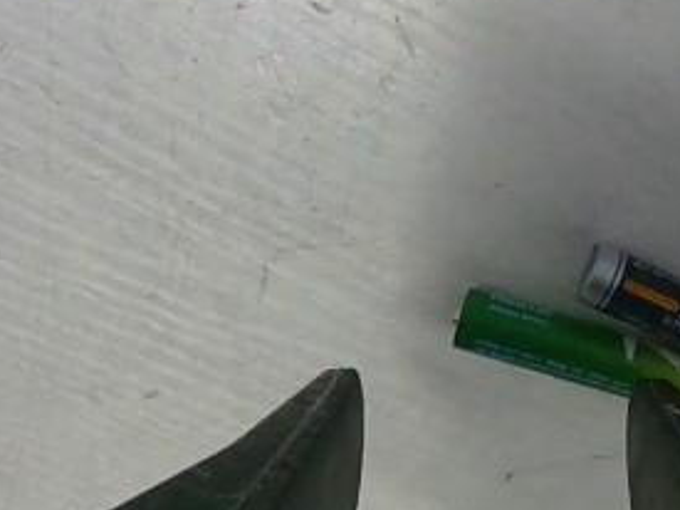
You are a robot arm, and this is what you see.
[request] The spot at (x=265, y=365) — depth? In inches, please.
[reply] 7.2 in
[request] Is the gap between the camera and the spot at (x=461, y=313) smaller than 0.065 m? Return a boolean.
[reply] False
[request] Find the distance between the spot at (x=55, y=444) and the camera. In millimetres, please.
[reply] 211 mm
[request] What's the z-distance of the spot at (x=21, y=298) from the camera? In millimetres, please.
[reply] 192 mm
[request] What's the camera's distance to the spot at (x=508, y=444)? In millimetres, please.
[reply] 175 mm
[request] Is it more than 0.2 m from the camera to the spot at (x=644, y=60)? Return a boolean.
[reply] False
